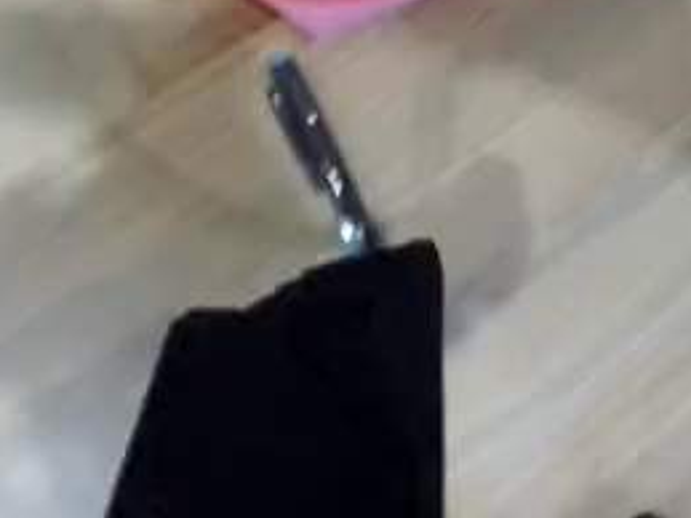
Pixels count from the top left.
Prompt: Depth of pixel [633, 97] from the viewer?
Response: Around 17.4 in.

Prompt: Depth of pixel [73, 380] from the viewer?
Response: Around 15.3 in.

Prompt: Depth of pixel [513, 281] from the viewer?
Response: Around 17.1 in.

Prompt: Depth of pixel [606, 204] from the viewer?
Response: Around 17.5 in.

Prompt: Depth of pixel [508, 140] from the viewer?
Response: Around 16.8 in.

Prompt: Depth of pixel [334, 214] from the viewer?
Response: Around 16.0 in.

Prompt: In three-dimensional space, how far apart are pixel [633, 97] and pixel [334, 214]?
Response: Around 6.1 in.

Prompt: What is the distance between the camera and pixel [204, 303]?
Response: Around 15.7 in.

